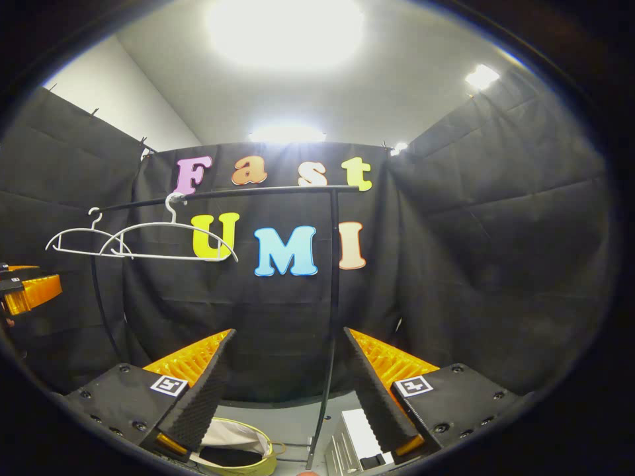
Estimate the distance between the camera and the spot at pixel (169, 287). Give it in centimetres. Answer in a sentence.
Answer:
The scene depth at the spot at pixel (169, 287) is 93.1 cm.
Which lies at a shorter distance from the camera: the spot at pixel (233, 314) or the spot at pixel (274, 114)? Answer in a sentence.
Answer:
Of the spot at pixel (233, 314) and the spot at pixel (274, 114), nearest the camera position is the spot at pixel (233, 314).
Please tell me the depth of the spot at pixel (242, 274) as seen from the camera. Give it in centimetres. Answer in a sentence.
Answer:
The spot at pixel (242, 274) has a depth from the camera of 103.5 cm.
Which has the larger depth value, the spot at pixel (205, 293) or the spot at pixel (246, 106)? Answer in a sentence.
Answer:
Between the spot at pixel (205, 293) and the spot at pixel (246, 106), the greater distance from the camera belongs to the spot at pixel (246, 106).
